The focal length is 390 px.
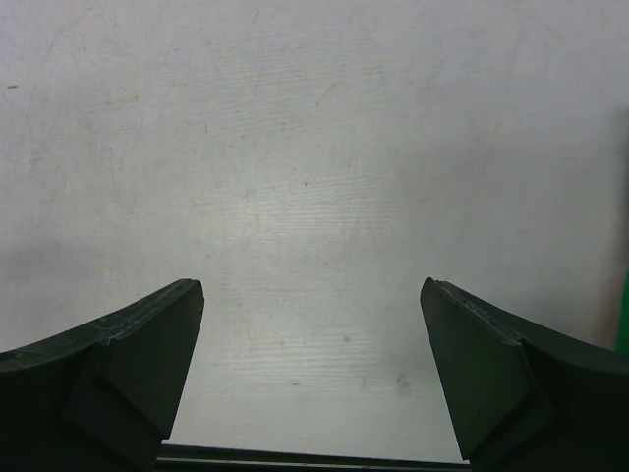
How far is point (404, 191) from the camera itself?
30.9 centimetres

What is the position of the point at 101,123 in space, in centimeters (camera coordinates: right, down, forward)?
(-20.2, -10.7, 36.8)

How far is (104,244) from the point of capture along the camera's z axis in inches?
14.21

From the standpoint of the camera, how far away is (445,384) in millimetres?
127

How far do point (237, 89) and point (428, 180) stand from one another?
184mm

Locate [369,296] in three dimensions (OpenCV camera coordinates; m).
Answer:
(0.045, 0.049, 0.310)

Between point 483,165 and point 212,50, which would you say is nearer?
point 483,165

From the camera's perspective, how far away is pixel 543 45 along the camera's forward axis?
0.293 meters

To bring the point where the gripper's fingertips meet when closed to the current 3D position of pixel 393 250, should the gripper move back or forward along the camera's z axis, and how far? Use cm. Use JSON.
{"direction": "forward", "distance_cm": 15.9}

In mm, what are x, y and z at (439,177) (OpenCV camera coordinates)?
(100, -45, 304)

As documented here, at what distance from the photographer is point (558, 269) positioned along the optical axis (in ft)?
0.928

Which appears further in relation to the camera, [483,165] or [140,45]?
[140,45]

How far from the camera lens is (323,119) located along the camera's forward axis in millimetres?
325

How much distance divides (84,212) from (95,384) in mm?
341

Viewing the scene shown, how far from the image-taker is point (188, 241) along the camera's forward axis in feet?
1.128

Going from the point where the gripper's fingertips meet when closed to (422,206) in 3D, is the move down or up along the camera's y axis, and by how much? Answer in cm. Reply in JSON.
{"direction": "up", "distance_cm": 4.1}

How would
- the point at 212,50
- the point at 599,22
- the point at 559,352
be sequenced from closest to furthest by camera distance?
1. the point at 559,352
2. the point at 599,22
3. the point at 212,50

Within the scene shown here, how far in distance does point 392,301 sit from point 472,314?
20.4 centimetres

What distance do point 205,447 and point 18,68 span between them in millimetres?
415

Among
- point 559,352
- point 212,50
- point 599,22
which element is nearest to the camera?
point 559,352

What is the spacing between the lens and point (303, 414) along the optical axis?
0.315 m

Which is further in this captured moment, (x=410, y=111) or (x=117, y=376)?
(x=410, y=111)

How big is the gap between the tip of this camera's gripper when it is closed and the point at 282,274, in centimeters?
17.8

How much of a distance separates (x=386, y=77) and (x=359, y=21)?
55 mm

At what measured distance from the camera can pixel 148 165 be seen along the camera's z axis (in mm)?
356

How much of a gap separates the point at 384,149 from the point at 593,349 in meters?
0.253

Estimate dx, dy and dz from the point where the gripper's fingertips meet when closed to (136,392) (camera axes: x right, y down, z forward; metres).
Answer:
(-0.041, 0.021, -0.054)
